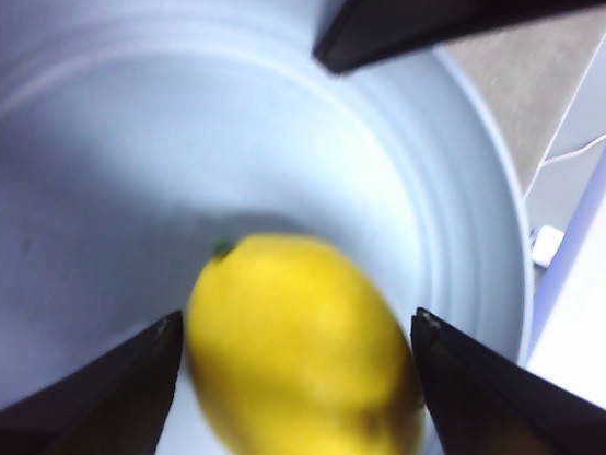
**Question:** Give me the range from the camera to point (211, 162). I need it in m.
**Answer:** 0.184 m

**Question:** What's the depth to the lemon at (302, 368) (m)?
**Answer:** 0.110 m

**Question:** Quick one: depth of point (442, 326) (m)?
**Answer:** 0.118 m

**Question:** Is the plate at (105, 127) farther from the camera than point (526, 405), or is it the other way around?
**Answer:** the plate at (105, 127)

